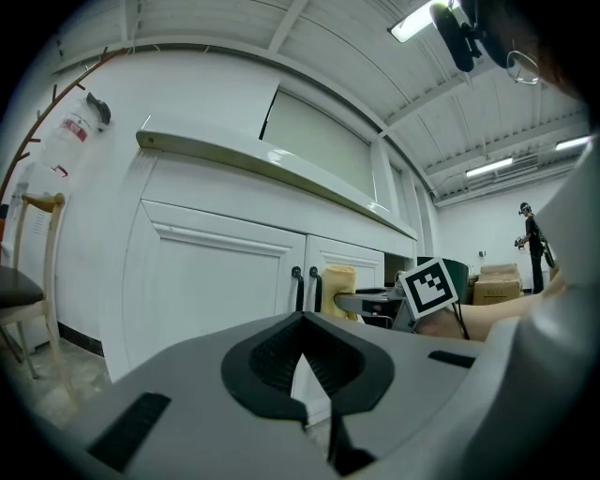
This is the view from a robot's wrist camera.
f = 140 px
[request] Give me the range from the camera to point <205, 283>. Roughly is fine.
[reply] 7 inches
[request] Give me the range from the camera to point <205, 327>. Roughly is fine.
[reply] 7 inches
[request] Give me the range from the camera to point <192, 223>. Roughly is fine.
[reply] 7 inches
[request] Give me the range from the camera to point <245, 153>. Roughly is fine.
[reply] 8 inches
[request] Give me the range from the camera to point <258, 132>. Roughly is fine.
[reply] 32 inches
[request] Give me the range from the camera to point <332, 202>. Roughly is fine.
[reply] 13 inches
